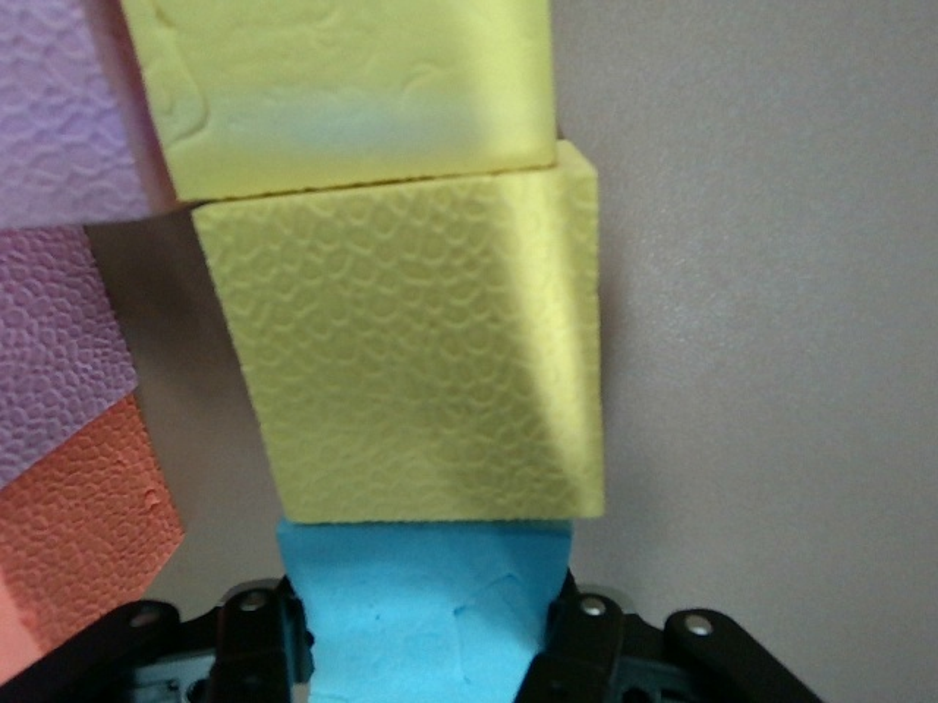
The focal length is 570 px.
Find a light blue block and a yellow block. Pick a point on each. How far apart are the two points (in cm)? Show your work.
Light blue block: at (424, 601), depth ≈ 12.1 cm
Yellow block: at (409, 366), depth ≈ 9.3 cm
Gap across the image ≈ 5.1 cm
Depth gap = 12.1 − 9.3 = 2.8 cm
Straight-line distance = √(gap across the image² + depth gap²) = √(5.1² + 2.8²) = 5.8 cm
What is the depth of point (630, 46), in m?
0.123
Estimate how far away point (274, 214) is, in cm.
8.6
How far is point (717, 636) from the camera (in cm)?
10.3
